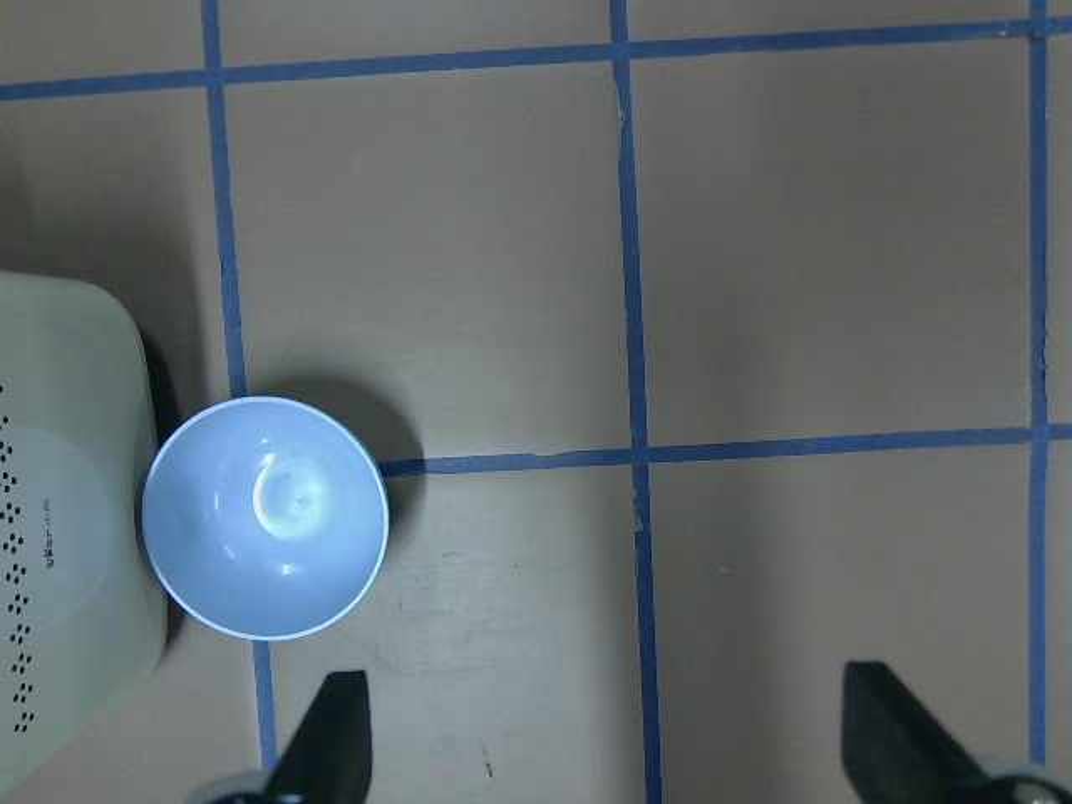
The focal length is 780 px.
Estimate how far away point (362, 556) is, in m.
0.449
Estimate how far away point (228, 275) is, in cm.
46.5
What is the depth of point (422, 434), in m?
0.472
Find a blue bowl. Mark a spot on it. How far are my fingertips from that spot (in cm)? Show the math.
Where the fingertips would meet: pixel (600, 683), depth ≈ 16.0 cm
Blue bowl: pixel (265, 501), depth ≈ 47.2 cm
Forward = object depth − fingertip depth = 47.2 − 16.0 = 31.2 cm
Right of the fingertips ≈ -17.9 cm
Down from the fingertips ≈ 0.1 cm
Straight-line distance = √(forward² + right² + down²) = √(31.2² + (-17.9)² + 0.1²) = 36.0 cm
